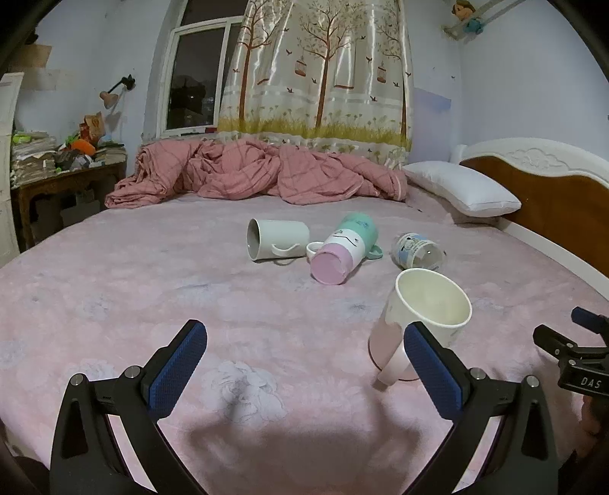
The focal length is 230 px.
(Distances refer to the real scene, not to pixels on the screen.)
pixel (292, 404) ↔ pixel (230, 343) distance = 10 centimeters
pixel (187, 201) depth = 92 centimeters
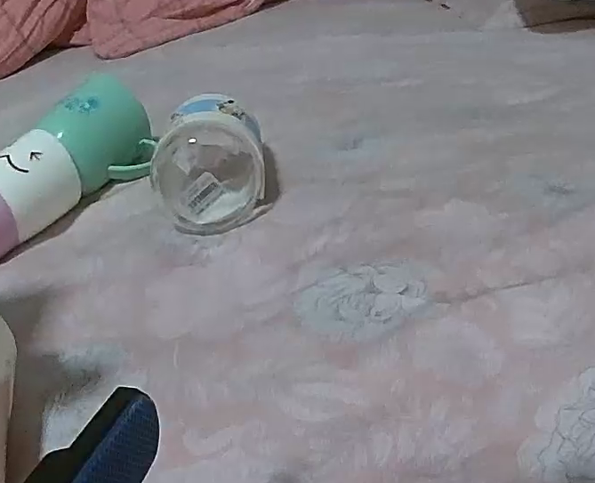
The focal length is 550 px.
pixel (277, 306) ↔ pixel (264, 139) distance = 25 centimeters
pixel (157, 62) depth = 83 centimeters
